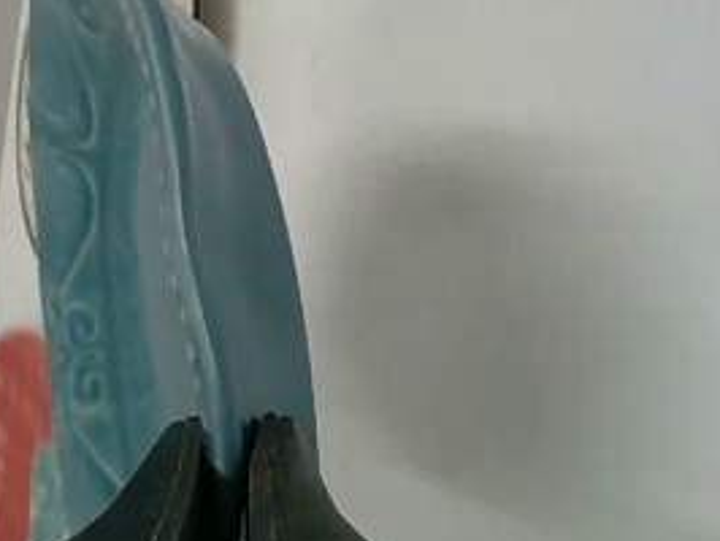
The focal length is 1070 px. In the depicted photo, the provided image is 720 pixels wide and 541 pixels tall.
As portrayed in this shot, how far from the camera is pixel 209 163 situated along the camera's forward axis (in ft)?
0.458

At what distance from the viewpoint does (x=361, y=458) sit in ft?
1.216

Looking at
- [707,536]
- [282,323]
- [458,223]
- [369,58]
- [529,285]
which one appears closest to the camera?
[282,323]

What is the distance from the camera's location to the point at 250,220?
145 millimetres

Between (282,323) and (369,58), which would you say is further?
(369,58)

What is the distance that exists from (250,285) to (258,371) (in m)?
0.012

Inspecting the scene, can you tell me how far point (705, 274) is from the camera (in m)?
0.267

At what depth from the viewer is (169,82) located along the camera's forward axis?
14.2 centimetres

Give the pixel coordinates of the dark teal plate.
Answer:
(112, 271)

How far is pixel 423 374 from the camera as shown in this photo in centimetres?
34.8

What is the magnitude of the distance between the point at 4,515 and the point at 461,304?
390 millimetres

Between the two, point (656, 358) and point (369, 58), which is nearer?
point (656, 358)

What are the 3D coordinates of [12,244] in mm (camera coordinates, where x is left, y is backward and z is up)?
(228, -685, 17)

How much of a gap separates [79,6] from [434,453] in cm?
19.6

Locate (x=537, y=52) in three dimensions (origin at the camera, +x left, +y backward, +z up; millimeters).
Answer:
(-51, -318, 63)

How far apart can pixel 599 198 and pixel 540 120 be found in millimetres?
34

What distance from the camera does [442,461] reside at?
0.337 meters

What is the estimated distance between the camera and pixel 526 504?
0.307 metres
